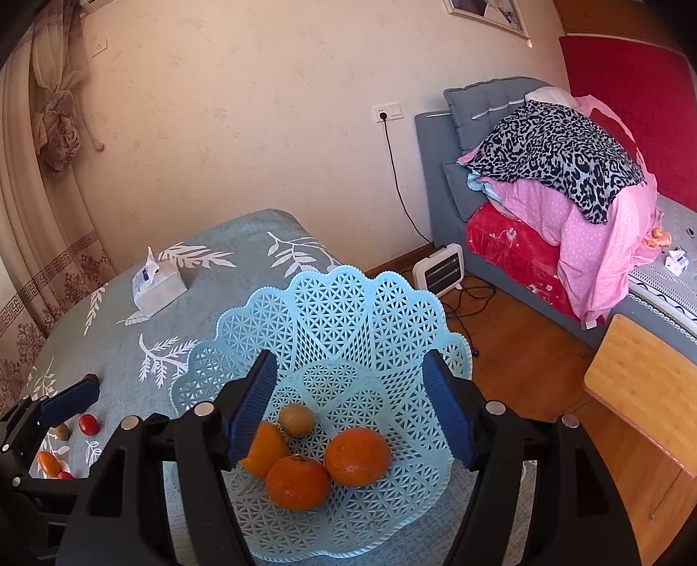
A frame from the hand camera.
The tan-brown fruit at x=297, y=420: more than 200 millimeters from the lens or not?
no
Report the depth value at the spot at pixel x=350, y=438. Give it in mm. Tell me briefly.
About 139 millimeters.
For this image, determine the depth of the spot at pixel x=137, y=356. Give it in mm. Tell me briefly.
295 millimeters, roughly.
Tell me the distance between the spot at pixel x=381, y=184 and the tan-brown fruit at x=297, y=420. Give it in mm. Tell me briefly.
~1388 millimeters
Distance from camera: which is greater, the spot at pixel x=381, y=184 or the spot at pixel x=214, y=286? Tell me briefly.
The spot at pixel x=381, y=184 is the farther one.
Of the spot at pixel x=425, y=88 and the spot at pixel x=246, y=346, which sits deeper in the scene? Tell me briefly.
It's the spot at pixel x=425, y=88.
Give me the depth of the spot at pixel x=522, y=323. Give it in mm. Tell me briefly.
The spot at pixel x=522, y=323 sits about 1085 millimeters away.
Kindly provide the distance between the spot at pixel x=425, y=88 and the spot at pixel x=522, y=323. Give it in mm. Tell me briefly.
That's roughly 1363 millimeters.
